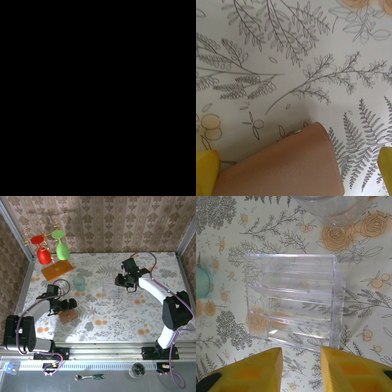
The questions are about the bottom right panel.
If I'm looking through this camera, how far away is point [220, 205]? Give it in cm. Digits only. 27.9
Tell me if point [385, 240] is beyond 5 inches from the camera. Yes
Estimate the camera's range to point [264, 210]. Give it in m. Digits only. 0.241
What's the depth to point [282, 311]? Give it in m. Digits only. 0.233
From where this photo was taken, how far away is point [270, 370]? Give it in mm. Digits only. 66
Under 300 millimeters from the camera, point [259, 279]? Yes
